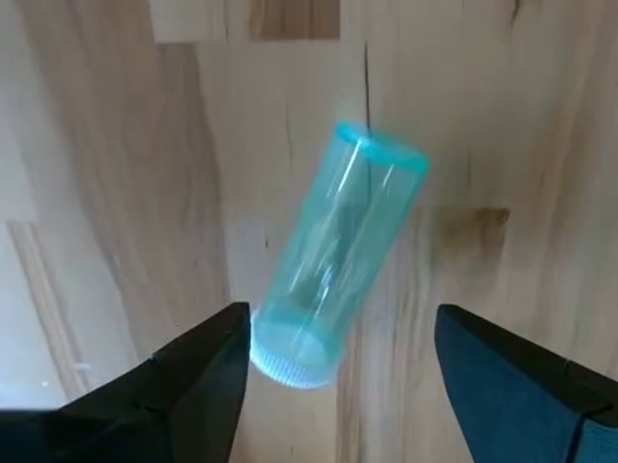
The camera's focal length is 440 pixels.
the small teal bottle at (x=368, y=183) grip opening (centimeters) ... 2.4
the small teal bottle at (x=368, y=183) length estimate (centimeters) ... 6.5
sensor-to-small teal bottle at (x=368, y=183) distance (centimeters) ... 10.5
